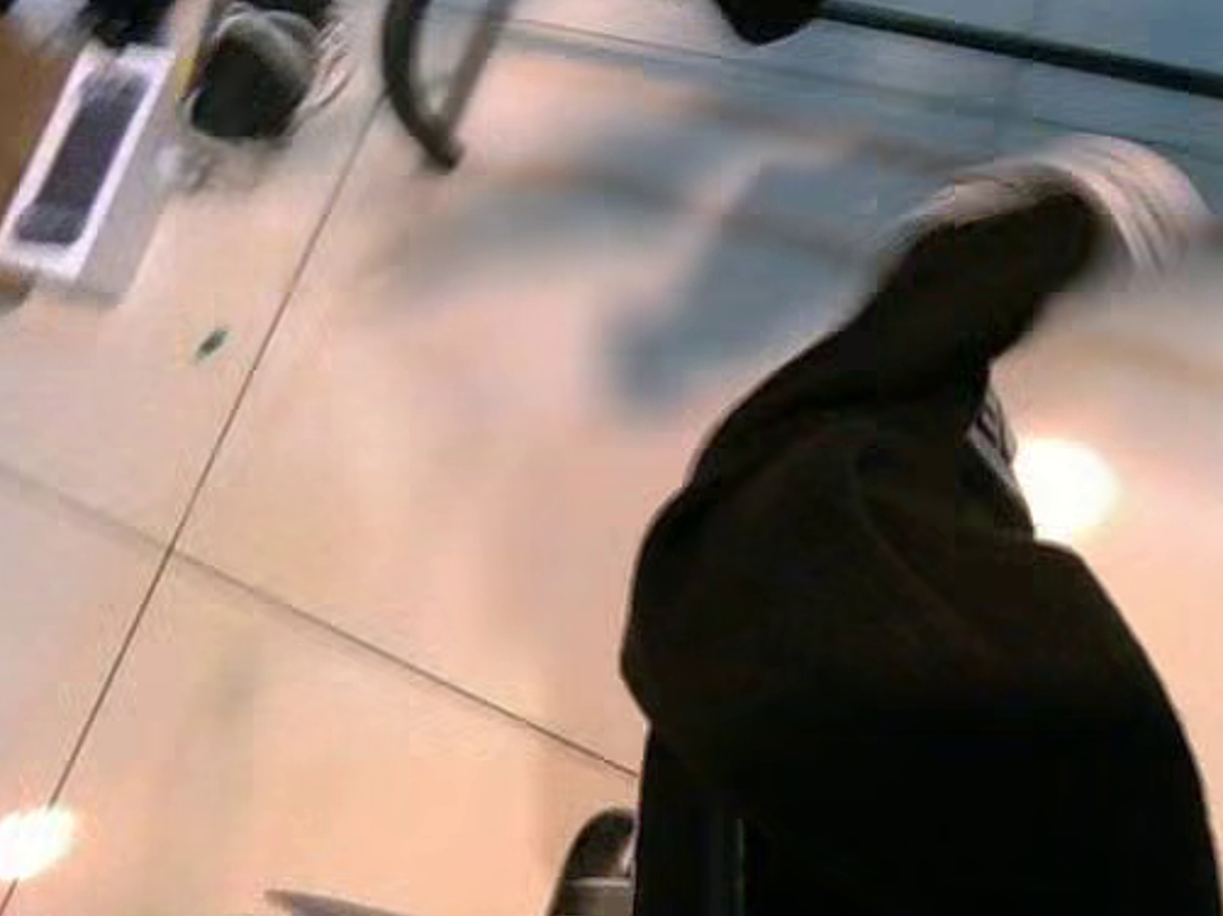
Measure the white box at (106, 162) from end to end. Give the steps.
Actual size ≈ 24.3 cm
Endpoints: (54, 280), (157, 49)
Size in pixels = sqrt((157 - 54)^2 + (280 - 49)^2) = 253 px
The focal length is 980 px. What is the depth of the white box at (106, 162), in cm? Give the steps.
Depth = focal length * actual size / size in pixels = 980 * 24.3 / 253 = 94.1 cm
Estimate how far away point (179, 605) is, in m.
0.839
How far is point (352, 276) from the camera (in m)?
0.874
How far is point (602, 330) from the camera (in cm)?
79.3
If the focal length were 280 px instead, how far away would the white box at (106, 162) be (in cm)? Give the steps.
Depth = focal length * actual size / size in pixels = 280 * 24.3 / 253 = 26.9 cm
